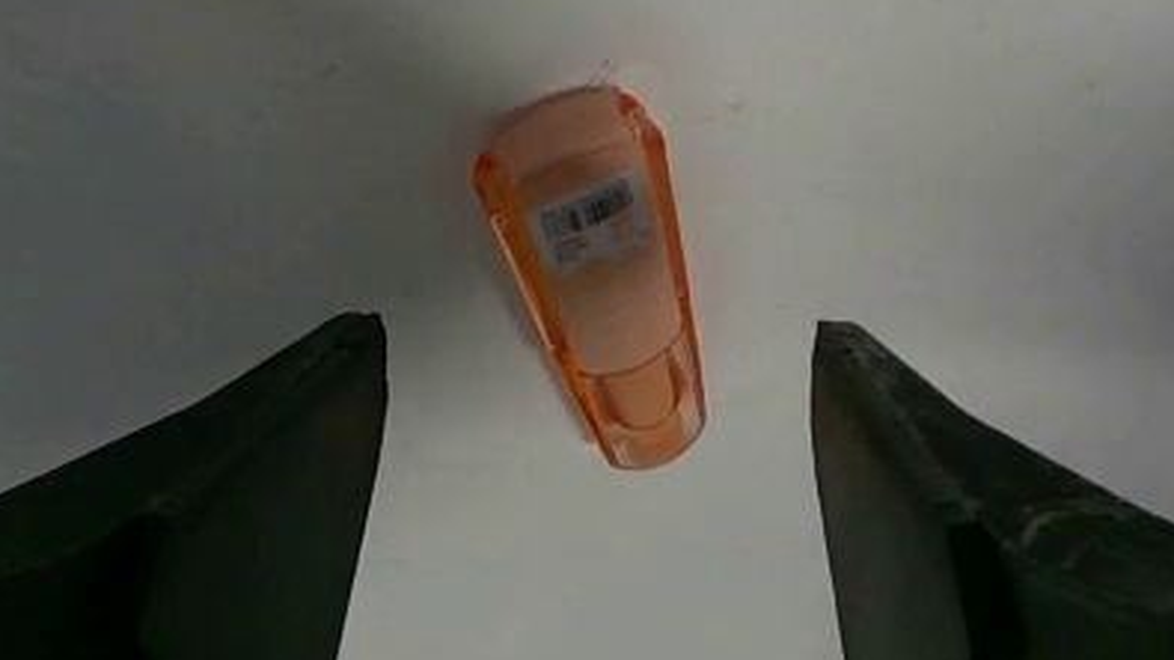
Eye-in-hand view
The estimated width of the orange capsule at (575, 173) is 25 millimeters.
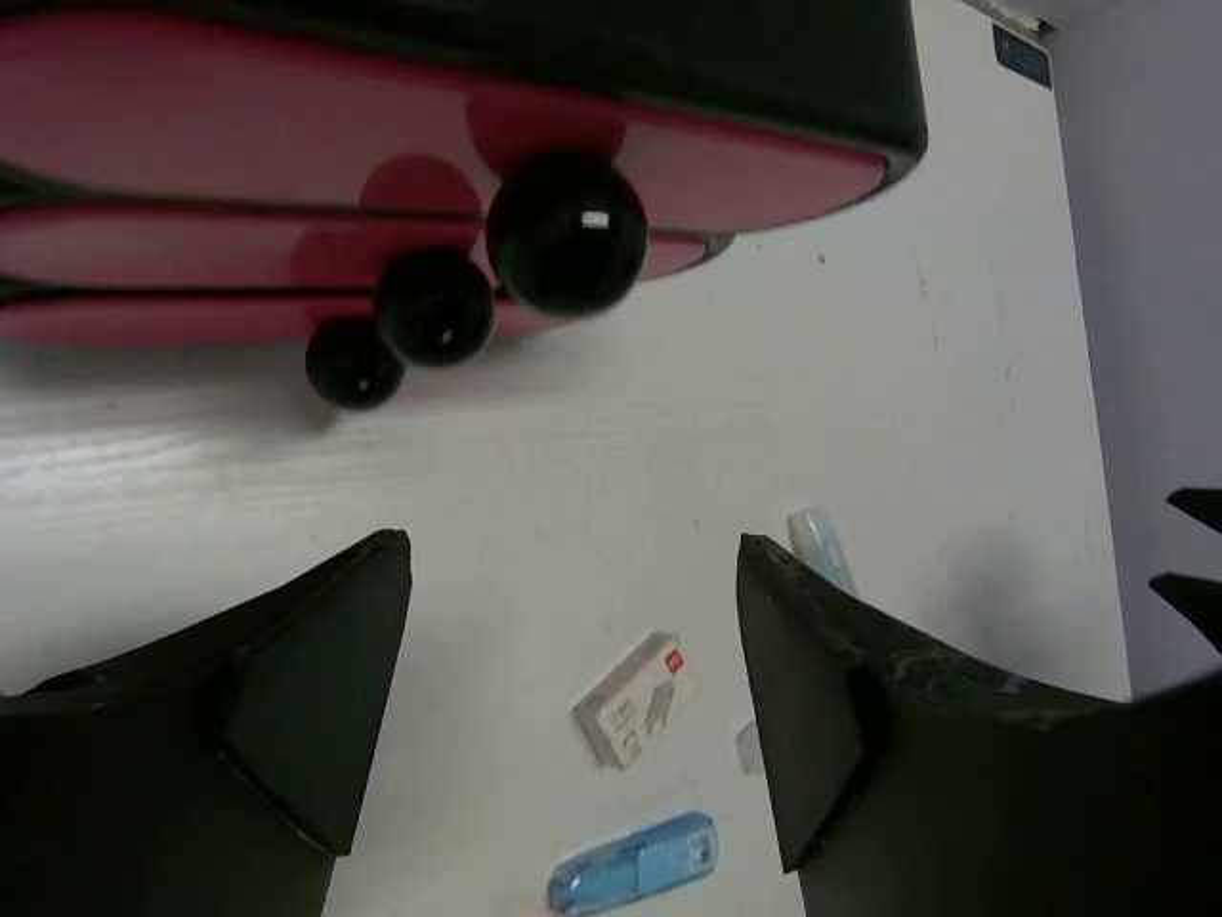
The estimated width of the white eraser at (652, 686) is 33 millimeters.
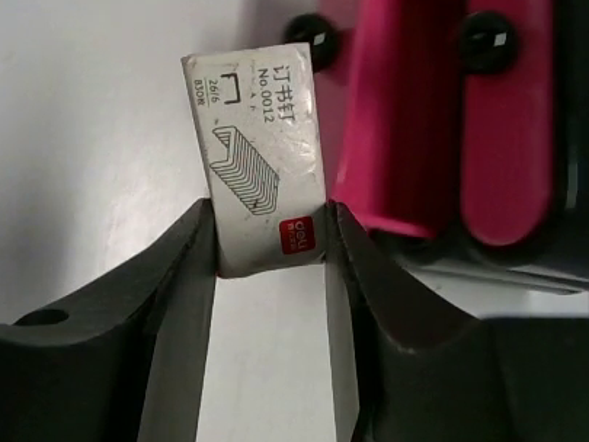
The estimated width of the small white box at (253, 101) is 27 millimeters.
